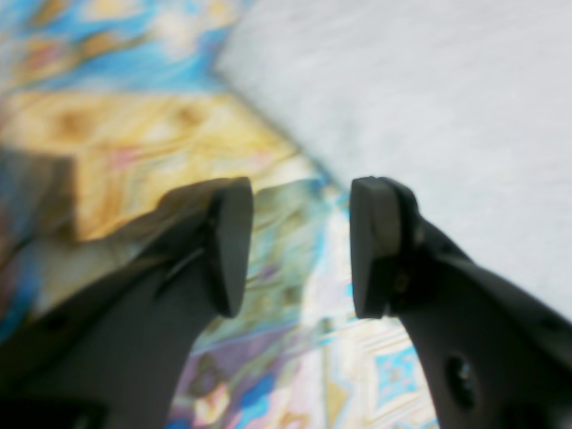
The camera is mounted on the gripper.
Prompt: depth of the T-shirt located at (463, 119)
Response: 169 mm, roughly.

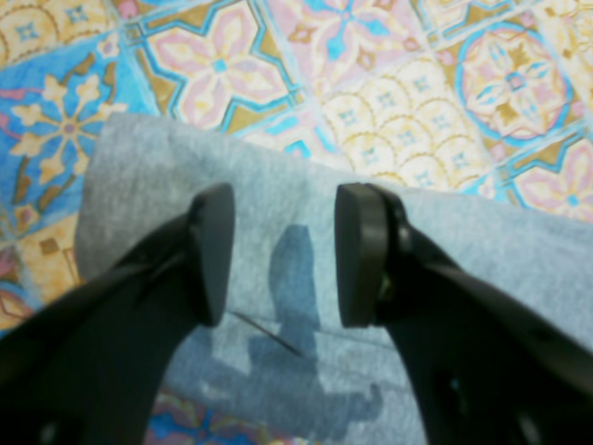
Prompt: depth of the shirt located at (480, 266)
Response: 197 mm, roughly.

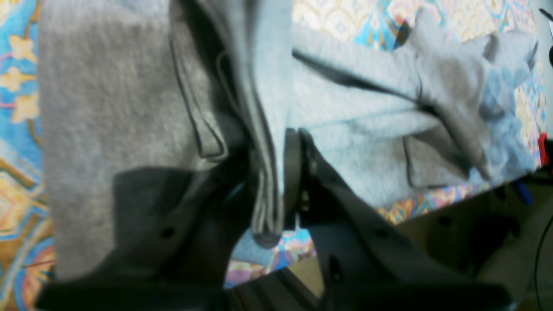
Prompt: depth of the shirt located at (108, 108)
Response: 122 mm, roughly.

